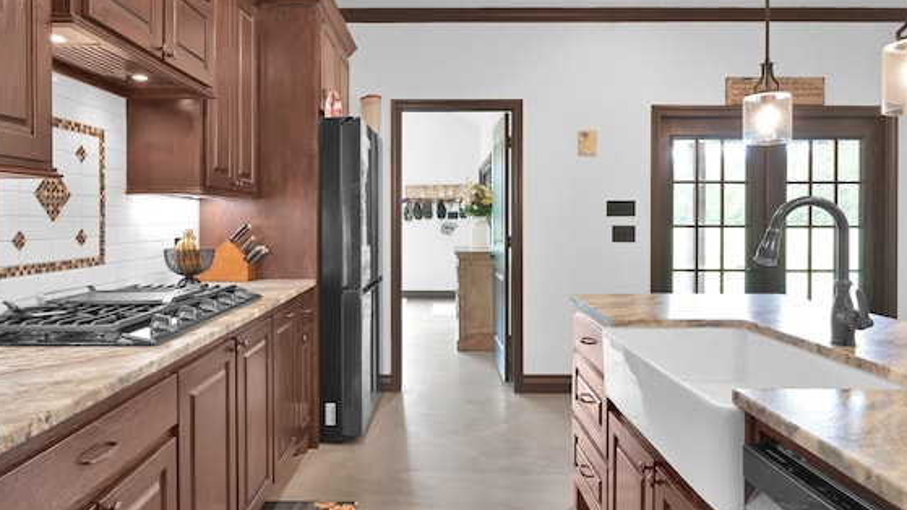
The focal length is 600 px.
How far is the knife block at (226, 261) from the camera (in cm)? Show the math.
Opposite edges: (197, 277), (255, 277)
Actual span ≈ 30.3 cm
Apparent span = 255 − 197 = 58 px
Distance from the camera = focal length × actual span / apparent span = 600 × 30.3 / 58 = 313.4 cm
